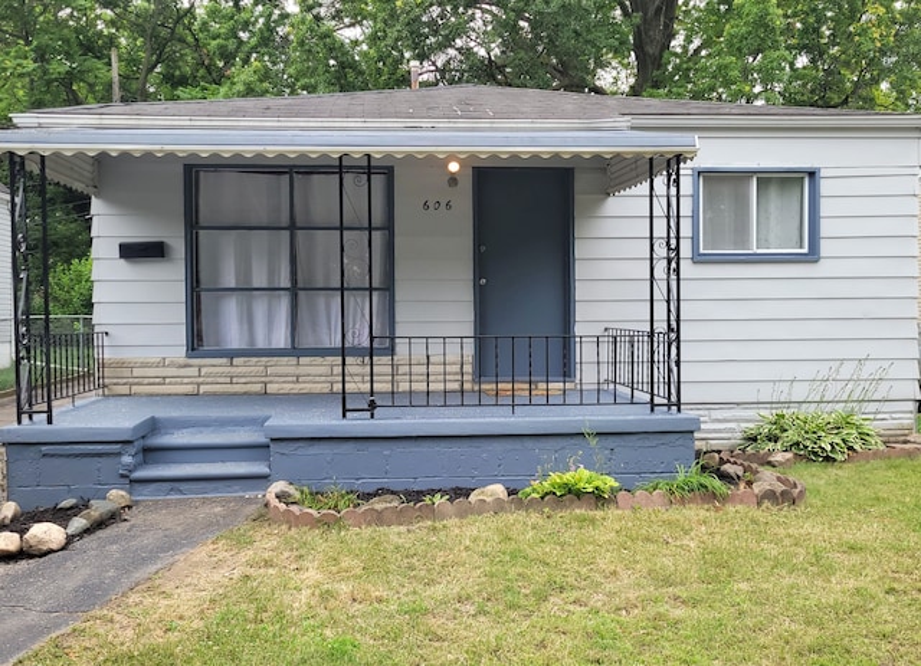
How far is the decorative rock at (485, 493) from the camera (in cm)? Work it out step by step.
Endpoints: (468, 497), (508, 494)
Real span ≈ 27.0 cm
Span in the image = √((508 − 468)² + (497 − 494)²) = 40 px
Focal length ≈ 700 px
Depth = focal length × real span ÷ span in the image = 700 × 27.0 ÷ 40 = 472.5 cm
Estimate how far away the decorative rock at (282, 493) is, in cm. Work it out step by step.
Endpoints: (266, 489), (300, 494)
Real span ≈ 22.9 cm
Span in the image = √((300 − 266)² + (494 − 489)²) = 34 px
Depth = focal length × real span ÷ span in the image = 700 × 22.9 ÷ 34 = 471.5 cm
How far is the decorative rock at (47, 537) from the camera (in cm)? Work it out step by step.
Endpoints: (22, 539), (67, 539)
Real span ≈ 26.3 cm
Span in the image = 67 − 22 = 45 px
Depth = focal length × real span ÷ span in the image = 700 × 26.3 ÷ 45 = 409.1 cm
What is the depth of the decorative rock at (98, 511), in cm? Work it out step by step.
Endpoints: (113, 502), (90, 526)
Real span ≈ 21.8 cm
Span in the image = √((113 − 90)² + (526 − 502)²) = 33 px
Depth = focal length × real span ÷ span in the image = 700 × 21.8 ÷ 33 = 462.4 cm
